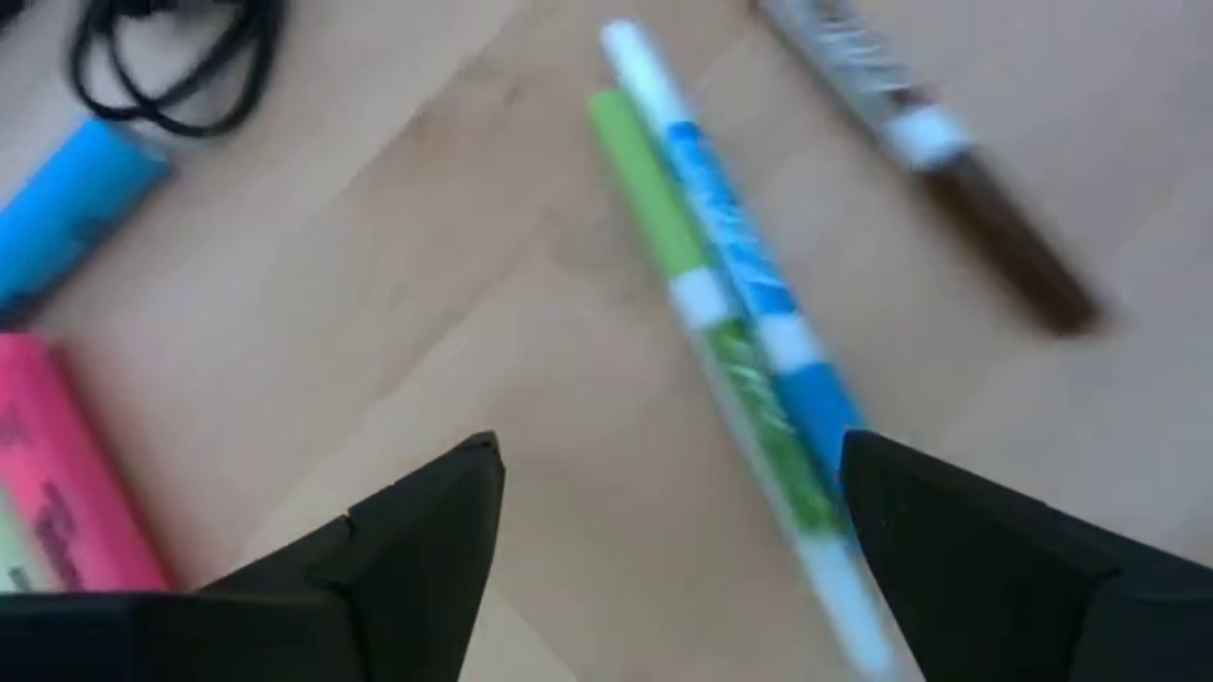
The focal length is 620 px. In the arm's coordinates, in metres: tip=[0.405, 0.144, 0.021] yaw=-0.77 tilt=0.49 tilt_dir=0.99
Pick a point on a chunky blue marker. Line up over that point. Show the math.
Chunky blue marker: pixel (76, 199)
Spot straight below the gripper: (670, 448)
Error right in the picture ≈ -0.145 m
Error up in the picture ≈ 0.060 m
Picture right, in the arm's axes = (cos(yaw), sin(yaw)) = (cos(-0.77), sin(-0.77)) = (0.718, -0.696)
Picture up, in the arm's axes = (-sin(yaw), cos(yaw)) = (0.696, 0.718)
Move = error right × picture right + error up × picture up = -0.145 × (0.718, -0.696) + 0.060 × (0.696, 0.718) = (-0.062, 0.144) m
Goal = tip + move = (0.405, 0.144) + (-0.062, 0.144) = (0.343, 0.288) m
Length of the move = √((-0.062)² + 0.144²) = 0.157 m
Lined up before moving (within 0.02 m)? 0.157 ≥ 0.02, so no
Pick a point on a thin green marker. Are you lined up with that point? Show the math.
Thin green marker: pixel (711, 324)
Spot straight below the gripper: (670, 448)
Error right in the picture ≈ 0.010 m
Error up in the picture ≈ 0.026 m
Picture right, in the arm's axes = (cos(yaw), sin(yaw)) = (cos(-0.77), sin(-0.77)) = (0.718, -0.696)
Picture up, in the arm's axes = (-sin(yaw), cos(yaw)) = (0.696, 0.718)
Move = error right × picture right + error up × picture up = 0.010 × (0.718, -0.696) + 0.026 × (0.696, 0.718) = (0.025, 0.012) m
Goal = tip + move = (0.405, 0.144) + (0.025, 0.012) = (0.430, 0.156) m
Length of the move = √(0.025² + 0.012²) = 0.028 m
Lined up (within 0.02 m)? 0.028 ≥ 0.02, so no
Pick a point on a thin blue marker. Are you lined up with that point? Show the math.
Thin blue marker: pixel (747, 285)
Spot straight below the gripper: (670, 448)
Error right in the picture ≈ 0.018 m
Error up in the picture ≈ 0.035 m
Picture right, in the arm's axes = (cos(yaw), sin(yaw)) = (cos(-0.77), sin(-0.77)) = (0.718, -0.696)
Picture up, in the arm's axes = (-sin(yaw), cos(yaw)) = (0.696, 0.718)
Move = error right × picture right + error up × picture up = 0.018 × (0.718, -0.696) + 0.035 × (0.696, 0.718) = (0.037, 0.013) m
Goal = tip + move = (0.405, 0.144) + (0.037, 0.013) = (0.442, 0.157) m
Length of the move = √(0.037² + 0.013²) = 0.039 m
Lined up (within 0.02 m)? 0.039 ≥ 0.02, so no
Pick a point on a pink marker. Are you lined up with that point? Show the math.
Pink marker: pixel (69, 502)
Spot straight below the gripper: (670, 448)
Error right in the picture ≈ -0.135 m
Error up in the picture ≈ -0.013 m
Picture right, in the arm's axes = (cos(yaw), sin(yaw)) = (cos(-0.77), sin(-0.77)) = (0.718, -0.696)
Picture up, in the arm's axes = (-sin(yaw), cos(yaw)) = (0.696, 0.718)
Move = error right × picture right + error up × picture up = -0.135 × (0.718, -0.696) + (-0.013) × (0.696, 0.718) = (-0.106, 0.085) m
Goal = tip + move = (0.405, 0.144) + (-0.106, 0.085) = (0.299, 0.229) m
Length of the move = √((-0.106)² + 0.085²) = 0.136 m
Lined up (within 0.02 m)? 0.136 ≥ 0.02, so no
